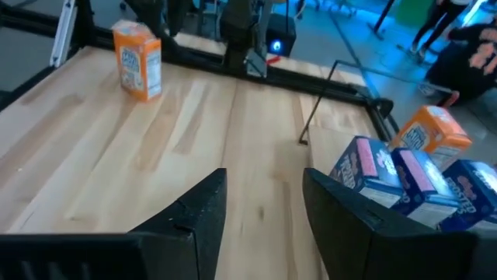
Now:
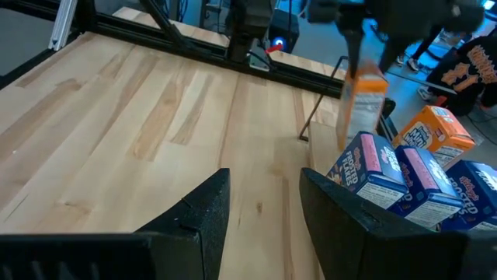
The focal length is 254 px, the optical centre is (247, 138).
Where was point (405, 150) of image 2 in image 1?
[401, 152]
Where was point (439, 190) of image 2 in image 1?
[436, 192]
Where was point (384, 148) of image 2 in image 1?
[379, 151]
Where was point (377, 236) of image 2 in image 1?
on the gripper
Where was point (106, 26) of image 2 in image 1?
[105, 40]
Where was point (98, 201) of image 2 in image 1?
[103, 214]
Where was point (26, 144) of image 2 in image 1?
[31, 161]
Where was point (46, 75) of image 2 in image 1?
[48, 91]
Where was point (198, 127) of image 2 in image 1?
[198, 136]
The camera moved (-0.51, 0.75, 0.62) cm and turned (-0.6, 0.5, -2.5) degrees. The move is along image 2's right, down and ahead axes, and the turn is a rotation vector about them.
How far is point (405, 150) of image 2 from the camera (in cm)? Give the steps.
Match in image 1: (401, 152)
Lens distortion: small
With the camera's turn undone = (401, 152) rotated by (0.6, -0.5, 2.5) degrees = (397, 156)
Shift in x = 397 - 405 = -8 px, too small to triangulate
Depth by eye ~ 27.8 cm
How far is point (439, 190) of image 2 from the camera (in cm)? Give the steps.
Match in image 1: (436, 192)
Lens distortion: small
With the camera's turn undone = (436, 192) rotated by (0.6, -0.5, 2.5) degrees = (430, 197)
Shift in x = 430 - 439 = -9 px, too small to triangulate
Depth by eye ~ 23.8 cm
